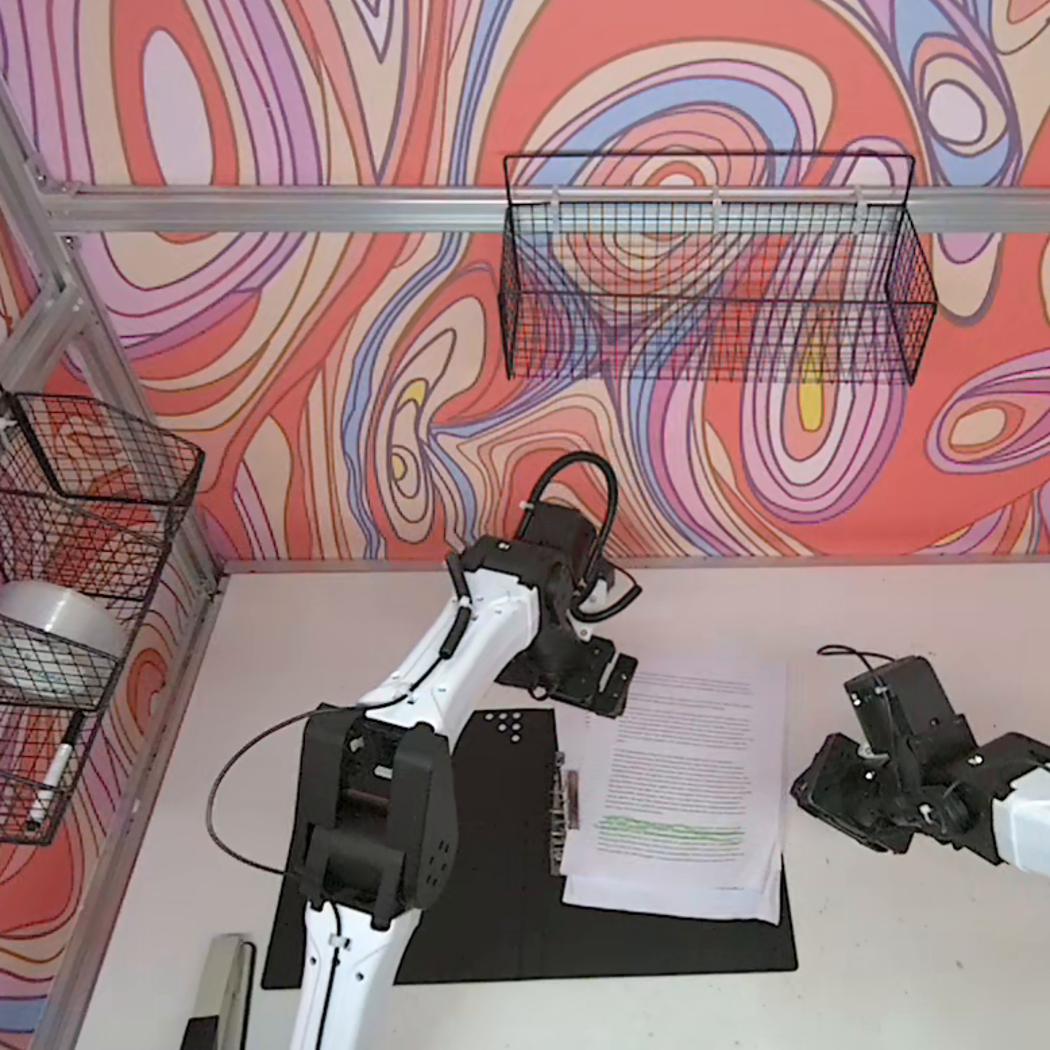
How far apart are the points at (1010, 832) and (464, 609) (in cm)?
40.2
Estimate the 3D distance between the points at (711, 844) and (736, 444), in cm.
47.7
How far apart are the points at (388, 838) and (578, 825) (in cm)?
37.1
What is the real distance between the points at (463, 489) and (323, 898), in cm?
66.2
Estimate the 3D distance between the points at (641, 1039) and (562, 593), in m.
0.398
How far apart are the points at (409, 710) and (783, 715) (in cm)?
53.5
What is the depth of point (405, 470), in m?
1.174
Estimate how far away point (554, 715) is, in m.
1.085
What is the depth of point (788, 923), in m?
0.932
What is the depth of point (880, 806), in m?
0.761
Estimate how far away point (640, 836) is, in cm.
99.0
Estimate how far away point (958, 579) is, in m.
1.252
